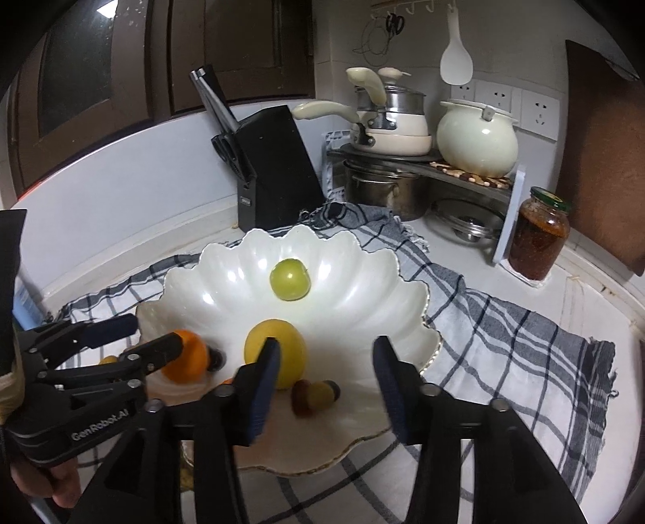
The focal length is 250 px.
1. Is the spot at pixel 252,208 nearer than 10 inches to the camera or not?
No.
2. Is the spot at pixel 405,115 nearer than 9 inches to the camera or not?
No.
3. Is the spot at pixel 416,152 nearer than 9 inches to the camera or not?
No.
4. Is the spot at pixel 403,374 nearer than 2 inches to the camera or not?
No.
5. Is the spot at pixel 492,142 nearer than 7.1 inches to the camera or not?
No.
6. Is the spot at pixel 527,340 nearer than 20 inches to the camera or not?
Yes.
